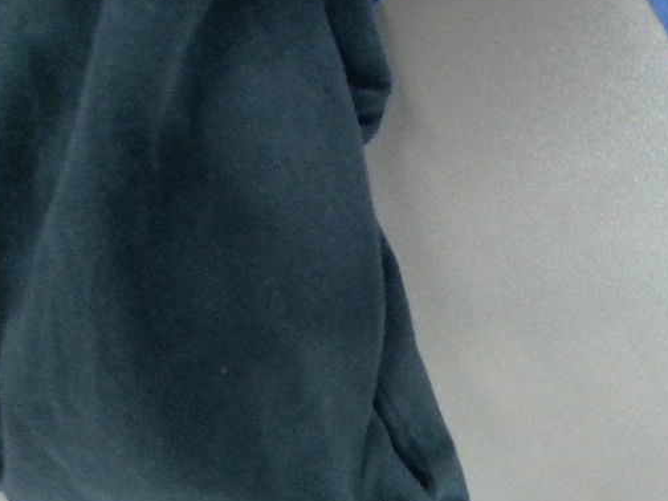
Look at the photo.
Question: I want to know how far the spot at [605, 123] is from the camera. Measure in m. Leave out the unit.
Answer: 0.186

Question: Is the spot at [224, 243] nearer to the camera than the spot at [605, 354], or the other way round?
Answer: spot at [224, 243]

Question: How much distance separates the camera from the spot at [605, 8]? Measure in m. Leave out the unit.
Answer: 0.169

Question: need distance the spot at [224, 243] to the spot at [638, 332]
Measure in m. Leave out the unit.
Answer: 0.162

